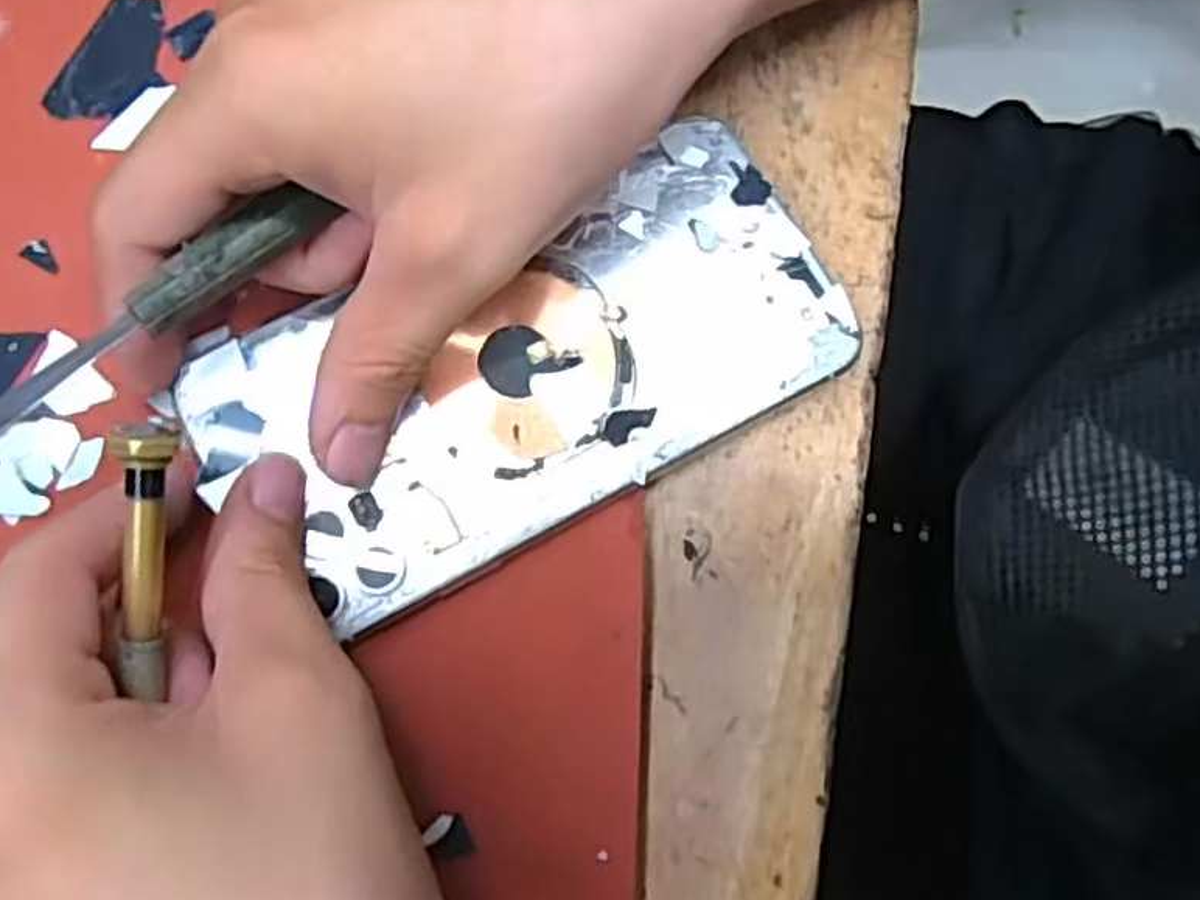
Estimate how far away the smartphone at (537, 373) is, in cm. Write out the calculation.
Edge pixels: (209, 510), (784, 207)
Real size across the line of sight ≈ 15.6 cm
Size in pixels = sqrt((784 - 209)^2 + (510 - 207)^2) = 650 px
Focal length ≈ 1020 px
Depth = focal length * real size / size in pixels = 1020 * 15.6 / 650 = 24.5 cm
